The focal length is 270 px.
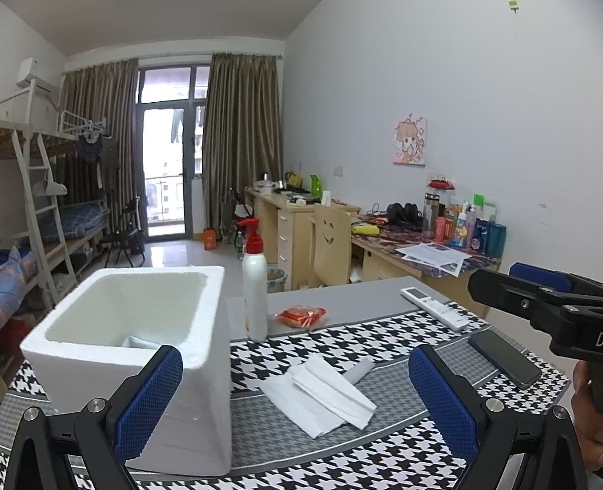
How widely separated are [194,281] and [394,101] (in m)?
1.802

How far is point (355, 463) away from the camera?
214 millimetres

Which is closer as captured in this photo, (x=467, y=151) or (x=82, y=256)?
(x=467, y=151)

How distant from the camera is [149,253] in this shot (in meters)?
3.118

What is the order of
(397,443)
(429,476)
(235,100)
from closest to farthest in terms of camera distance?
(429,476) < (397,443) < (235,100)

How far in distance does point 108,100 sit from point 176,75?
1.039 metres

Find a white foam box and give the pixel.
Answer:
[137, 344]

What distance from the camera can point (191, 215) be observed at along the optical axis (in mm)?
3727

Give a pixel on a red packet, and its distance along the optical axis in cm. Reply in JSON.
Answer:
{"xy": [301, 317], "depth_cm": 47.3}

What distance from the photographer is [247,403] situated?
0.295m

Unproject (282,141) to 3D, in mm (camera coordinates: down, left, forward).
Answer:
(-1493, 264, 3749)

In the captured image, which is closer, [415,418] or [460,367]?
[415,418]

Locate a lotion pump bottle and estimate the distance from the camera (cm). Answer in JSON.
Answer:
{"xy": [255, 291], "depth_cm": 40.0}

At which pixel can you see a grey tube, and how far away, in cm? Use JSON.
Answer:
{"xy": [359, 369], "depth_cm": 35.7}

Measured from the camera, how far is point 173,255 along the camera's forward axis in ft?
10.048

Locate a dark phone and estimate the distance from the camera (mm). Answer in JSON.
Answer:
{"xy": [504, 364], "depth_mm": 336}

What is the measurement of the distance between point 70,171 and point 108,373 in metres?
4.133

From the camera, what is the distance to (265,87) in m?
3.475

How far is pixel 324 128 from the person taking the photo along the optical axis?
255.3cm

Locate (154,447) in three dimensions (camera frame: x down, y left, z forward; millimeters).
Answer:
(172, 127, 162)

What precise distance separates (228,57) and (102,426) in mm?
4254

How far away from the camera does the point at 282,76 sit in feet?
11.606
